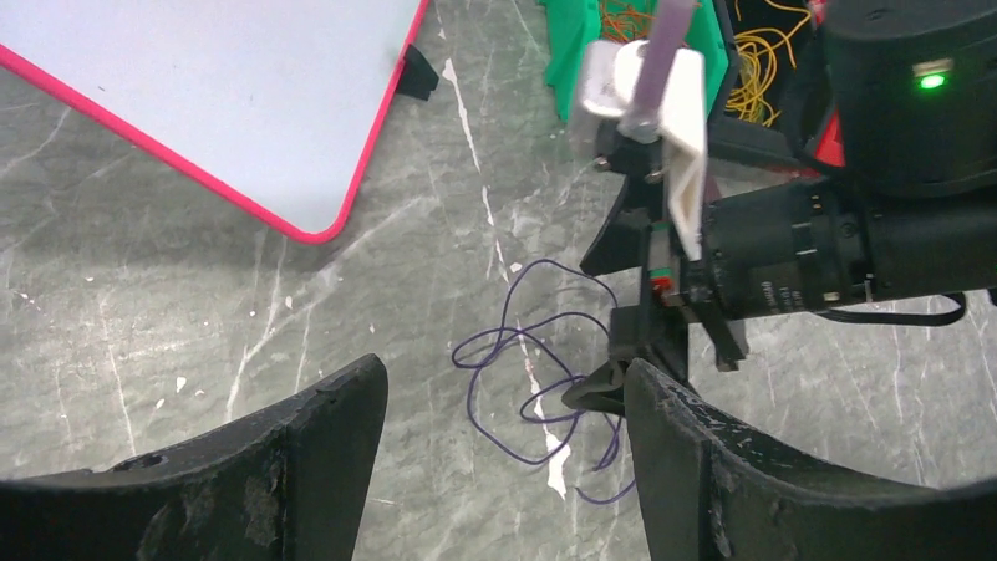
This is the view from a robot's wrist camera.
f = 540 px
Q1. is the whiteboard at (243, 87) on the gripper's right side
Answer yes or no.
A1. no

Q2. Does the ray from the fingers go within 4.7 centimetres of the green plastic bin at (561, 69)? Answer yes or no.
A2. no

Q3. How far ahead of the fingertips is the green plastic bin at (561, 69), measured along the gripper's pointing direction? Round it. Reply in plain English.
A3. Looking down the gripper's axis, the fingertips are behind the green plastic bin at (561, 69) by 31 centimetres.

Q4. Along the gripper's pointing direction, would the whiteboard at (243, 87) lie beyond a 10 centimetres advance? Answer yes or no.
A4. yes

